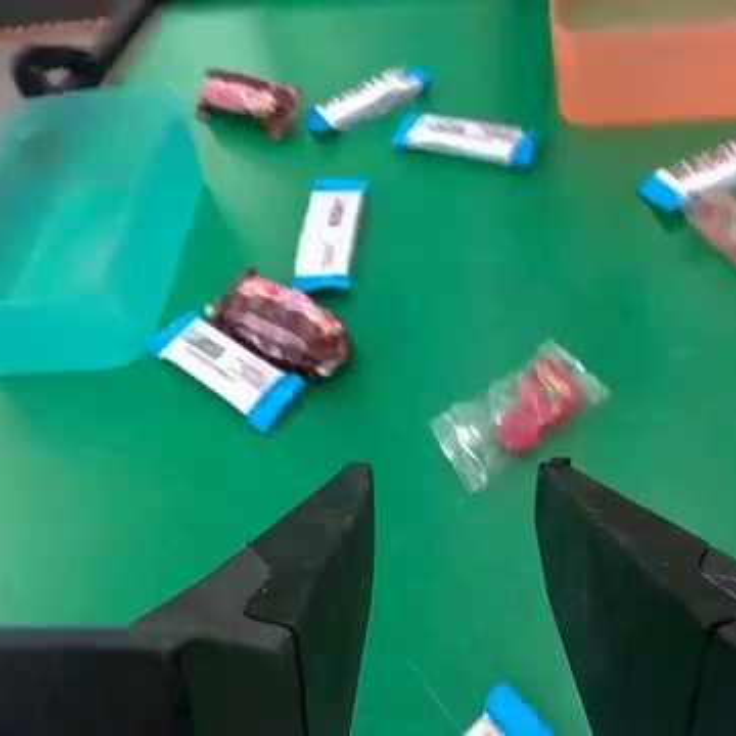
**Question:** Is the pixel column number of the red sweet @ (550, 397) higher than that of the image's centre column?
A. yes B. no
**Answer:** A.

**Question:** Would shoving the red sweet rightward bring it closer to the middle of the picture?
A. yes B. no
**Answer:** B.

